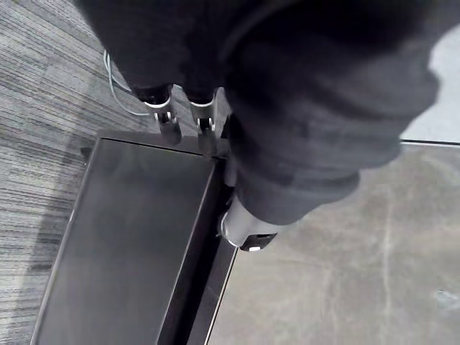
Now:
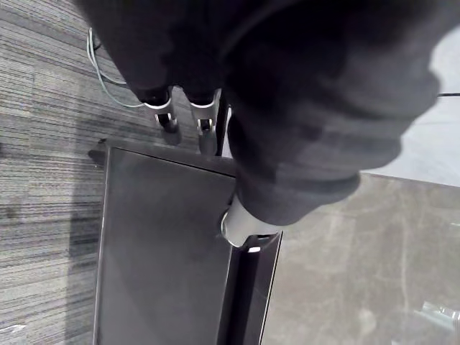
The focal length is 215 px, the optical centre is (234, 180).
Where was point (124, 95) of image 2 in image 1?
[132, 103]
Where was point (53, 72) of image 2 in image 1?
[66, 67]
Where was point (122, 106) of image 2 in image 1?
[127, 112]
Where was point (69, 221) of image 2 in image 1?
[42, 215]
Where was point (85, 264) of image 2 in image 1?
[48, 267]
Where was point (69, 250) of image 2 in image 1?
[34, 247]
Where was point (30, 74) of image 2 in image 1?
[43, 64]
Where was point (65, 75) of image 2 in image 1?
[77, 72]
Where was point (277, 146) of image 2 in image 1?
on the gripper
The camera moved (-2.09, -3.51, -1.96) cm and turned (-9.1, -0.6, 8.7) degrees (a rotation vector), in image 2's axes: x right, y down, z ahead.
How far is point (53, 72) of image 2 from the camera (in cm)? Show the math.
Match in image 1: (66, 67)
Lens distortion: small
With the camera's turn undone = (66, 67) rotated by (9.1, 0.6, -8.7) degrees = (35, 51)
Shift in y = 51 - 72 = -21 px
Pixels from centre = 51 - 180 = -129 px
Depth = (focal length × move down - pixels from centre × move ahead) / shift = (215 × (-3.51) - (-129) × (-1.96)) / (-21) = (-754.65 - 252.84) / (-21) = -1007.49 / (-21) = 48.0 cm
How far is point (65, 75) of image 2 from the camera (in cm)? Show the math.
Match in image 1: (77, 72)
Lens distortion: small
With the camera's turn undone = (77, 72) rotated by (9.1, 0.6, -8.7) degrees = (48, 55)
Shift in y = 55 - 75 = -20 px
Pixels from centre = 55 - 180 = -125 px
Depth = (focal length × move down - pixels from centre × move ahead) / shift = (215 × (-3.51) - (-125) × (-1.96)) / (-20) = (-754.65 - 245) / (-20) = -999.65 / (-20) = 50.0 cm
